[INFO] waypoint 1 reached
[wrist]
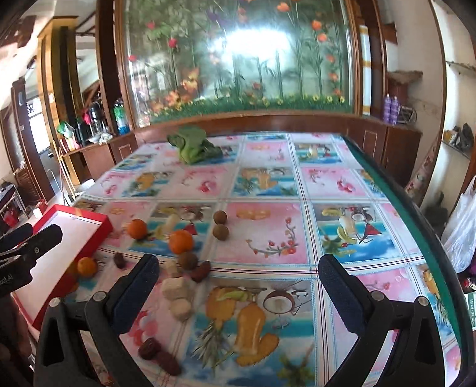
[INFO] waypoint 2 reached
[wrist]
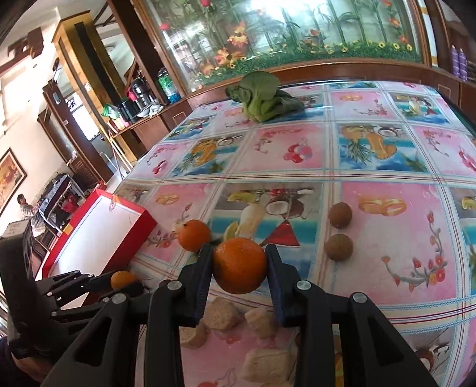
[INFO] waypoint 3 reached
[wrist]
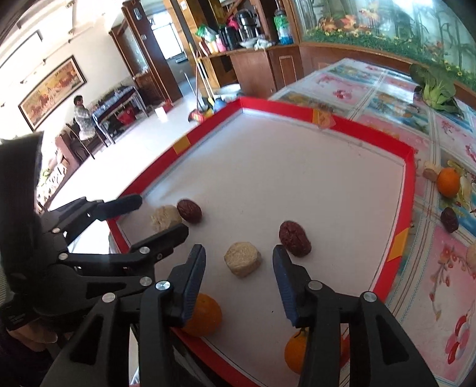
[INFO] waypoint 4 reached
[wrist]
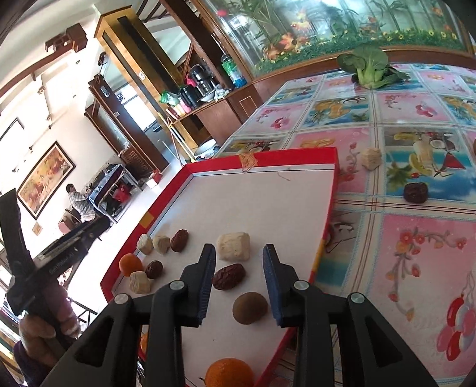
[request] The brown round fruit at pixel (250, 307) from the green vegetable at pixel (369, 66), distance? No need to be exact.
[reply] Roughly 45 cm
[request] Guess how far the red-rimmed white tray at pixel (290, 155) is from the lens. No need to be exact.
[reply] Roughly 21 cm
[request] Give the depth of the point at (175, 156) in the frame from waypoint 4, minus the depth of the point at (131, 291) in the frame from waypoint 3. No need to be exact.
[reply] 363 cm
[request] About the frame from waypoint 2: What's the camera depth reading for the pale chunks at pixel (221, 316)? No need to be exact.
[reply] Roughly 12 cm
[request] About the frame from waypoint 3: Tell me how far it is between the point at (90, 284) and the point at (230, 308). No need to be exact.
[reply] Roughly 10 cm
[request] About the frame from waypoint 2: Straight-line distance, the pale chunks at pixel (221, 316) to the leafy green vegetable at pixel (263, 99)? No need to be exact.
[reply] Roughly 34 cm
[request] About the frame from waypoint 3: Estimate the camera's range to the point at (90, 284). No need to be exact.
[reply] Roughly 7 cm
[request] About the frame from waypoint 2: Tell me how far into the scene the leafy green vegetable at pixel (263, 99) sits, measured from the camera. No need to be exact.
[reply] Roughly 33 cm
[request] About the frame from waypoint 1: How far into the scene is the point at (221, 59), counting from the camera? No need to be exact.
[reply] Roughly 109 cm
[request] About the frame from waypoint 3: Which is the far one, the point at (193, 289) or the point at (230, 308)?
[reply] The point at (230, 308)
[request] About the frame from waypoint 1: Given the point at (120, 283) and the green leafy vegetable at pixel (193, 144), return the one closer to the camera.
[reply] The point at (120, 283)
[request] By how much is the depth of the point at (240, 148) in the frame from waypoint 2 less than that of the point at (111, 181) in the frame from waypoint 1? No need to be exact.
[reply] 16 cm
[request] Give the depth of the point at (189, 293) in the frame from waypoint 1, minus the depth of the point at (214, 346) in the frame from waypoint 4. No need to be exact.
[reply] 7 cm
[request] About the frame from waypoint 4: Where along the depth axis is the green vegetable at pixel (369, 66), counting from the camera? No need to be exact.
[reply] Roughly 25 cm
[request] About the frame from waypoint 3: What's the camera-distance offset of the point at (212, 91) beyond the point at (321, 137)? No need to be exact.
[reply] Roughly 166 cm
